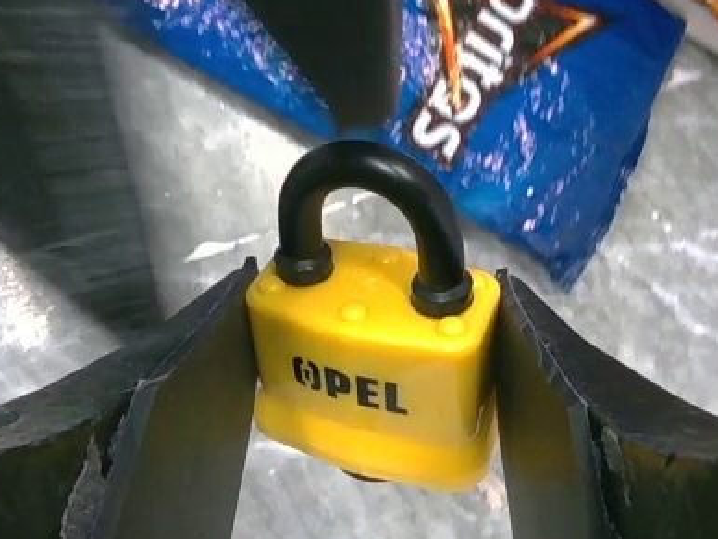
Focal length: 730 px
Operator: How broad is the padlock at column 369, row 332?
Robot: 4.3 centimetres.
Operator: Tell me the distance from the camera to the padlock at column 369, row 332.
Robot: 11.9 centimetres.
